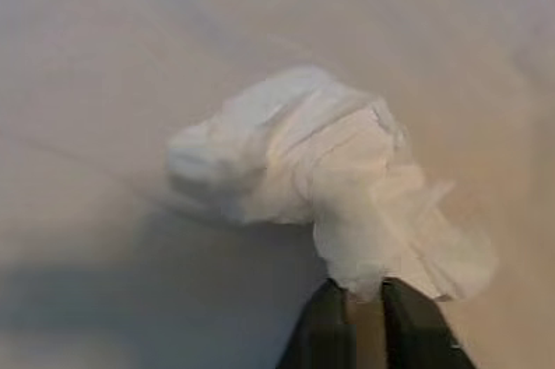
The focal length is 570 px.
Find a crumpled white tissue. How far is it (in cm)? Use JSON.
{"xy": [315, 172], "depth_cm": 9.7}
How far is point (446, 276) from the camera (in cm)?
10.3
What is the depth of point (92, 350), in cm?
10.0
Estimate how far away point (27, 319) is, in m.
0.101
